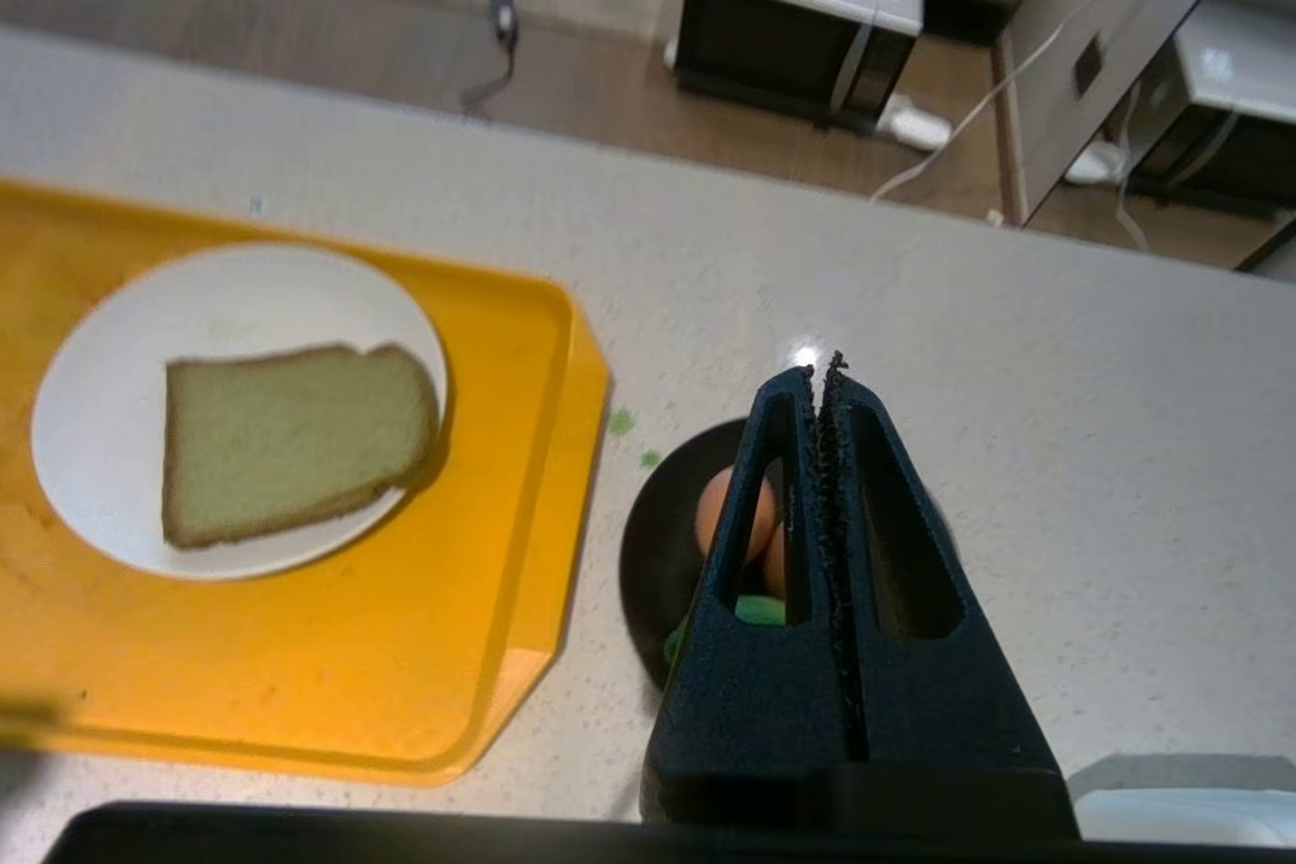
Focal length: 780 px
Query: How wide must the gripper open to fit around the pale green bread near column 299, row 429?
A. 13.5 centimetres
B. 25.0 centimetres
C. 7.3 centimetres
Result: A
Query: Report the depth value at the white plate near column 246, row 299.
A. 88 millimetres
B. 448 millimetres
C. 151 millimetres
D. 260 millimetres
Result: B
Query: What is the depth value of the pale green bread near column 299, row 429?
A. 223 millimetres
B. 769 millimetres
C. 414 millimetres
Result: C
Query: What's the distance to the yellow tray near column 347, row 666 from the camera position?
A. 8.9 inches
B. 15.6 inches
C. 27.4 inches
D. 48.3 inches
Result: B
